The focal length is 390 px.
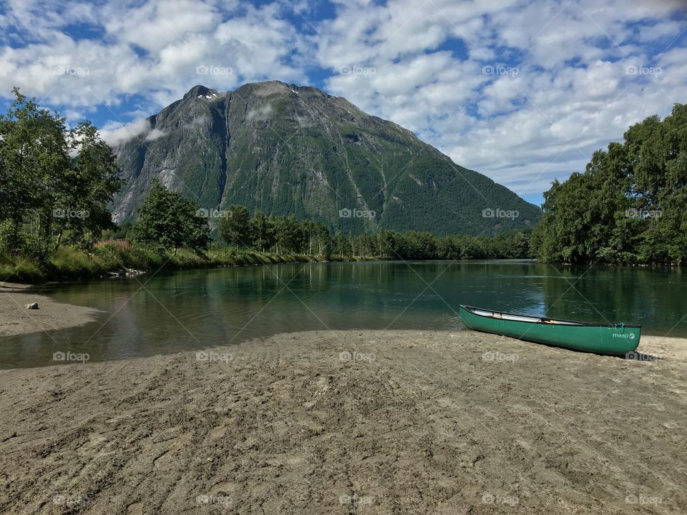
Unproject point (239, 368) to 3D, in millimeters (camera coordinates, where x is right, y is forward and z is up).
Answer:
(-3508, 13062, -3749)

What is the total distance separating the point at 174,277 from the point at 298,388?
51.9 m

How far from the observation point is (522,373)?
42.7 feet

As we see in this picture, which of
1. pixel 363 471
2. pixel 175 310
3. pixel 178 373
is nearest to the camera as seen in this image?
pixel 363 471

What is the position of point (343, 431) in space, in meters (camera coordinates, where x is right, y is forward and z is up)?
(0.01, 8.18, -3.68)

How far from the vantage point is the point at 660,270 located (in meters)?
65.6

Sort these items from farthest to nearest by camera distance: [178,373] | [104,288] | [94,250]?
[94,250]
[104,288]
[178,373]

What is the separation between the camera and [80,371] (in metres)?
12.4

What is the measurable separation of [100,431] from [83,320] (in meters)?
16.1

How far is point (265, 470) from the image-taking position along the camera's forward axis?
6617 millimetres

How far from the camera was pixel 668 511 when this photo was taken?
566 centimetres

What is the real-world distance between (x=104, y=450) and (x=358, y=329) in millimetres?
15352

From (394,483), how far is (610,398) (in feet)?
25.2

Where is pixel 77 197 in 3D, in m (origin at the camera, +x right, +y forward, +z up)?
(-28.97, 42.25, 6.59)

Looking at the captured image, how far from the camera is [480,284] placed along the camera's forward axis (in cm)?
5281

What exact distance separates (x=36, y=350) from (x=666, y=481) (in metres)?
19.0

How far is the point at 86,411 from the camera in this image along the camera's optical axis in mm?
8961

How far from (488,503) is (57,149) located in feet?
171

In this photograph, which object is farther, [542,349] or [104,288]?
[104,288]

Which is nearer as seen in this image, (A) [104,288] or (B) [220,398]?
(B) [220,398]

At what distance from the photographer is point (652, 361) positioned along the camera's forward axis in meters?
14.5

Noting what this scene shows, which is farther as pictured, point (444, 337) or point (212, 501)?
point (444, 337)

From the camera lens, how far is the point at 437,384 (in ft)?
37.9
